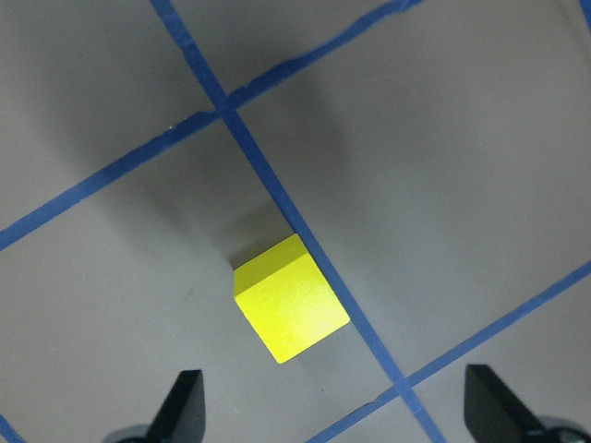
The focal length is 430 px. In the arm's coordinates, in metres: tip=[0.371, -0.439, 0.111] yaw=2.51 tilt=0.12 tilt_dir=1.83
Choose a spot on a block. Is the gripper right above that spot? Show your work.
Block: at (283, 295)
Where the gripper would land: (307, 298)
Offset right in the image: about -0.013 m
Offset up in the image: about 0.003 m
Image right, in the arm's axes = (cos(yaw), sin(yaw)) = (cos(2.51), sin(2.51)) = (-0.807, 0.590)
Image up, in the arm's axes = (-sin(yaw), cos(yaw)) = (-0.590, -0.807)
Move = offset right * image right + offset up * image up = -0.013 * (-0.807, 0.590) + 0.003 * (-0.590, -0.807) = (0.009, -0.010) m
New position = tip + move = (0.371, -0.439) + (0.009, -0.010) = (0.380, -0.449) m
Length of the move = sqrt(0.009^2 + (-0.010)^2) = 0.013 m
Lined up (within 0.02 m)? 0.013 < 0.02, so yes
